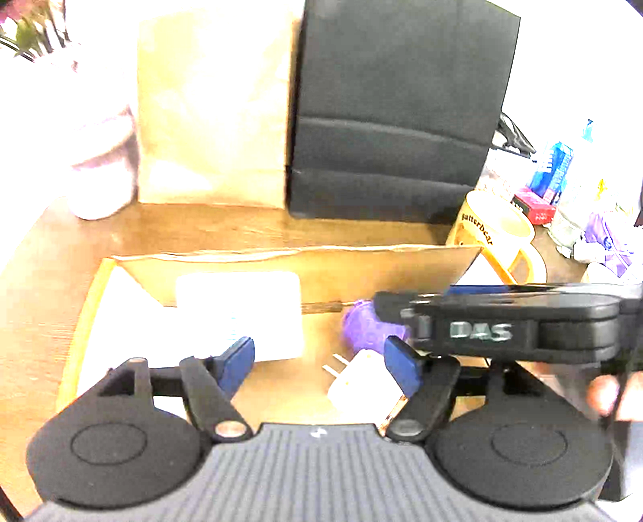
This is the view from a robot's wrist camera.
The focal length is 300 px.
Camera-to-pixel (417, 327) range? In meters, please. about 0.108 m
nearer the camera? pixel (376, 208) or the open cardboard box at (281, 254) the open cardboard box at (281, 254)
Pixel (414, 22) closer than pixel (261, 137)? yes
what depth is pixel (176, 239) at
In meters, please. about 0.324 m
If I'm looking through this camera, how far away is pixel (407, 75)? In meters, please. about 0.268 m
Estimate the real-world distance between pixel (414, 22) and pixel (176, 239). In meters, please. about 0.364 m
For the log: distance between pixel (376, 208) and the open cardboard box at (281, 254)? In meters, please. about 0.204 m
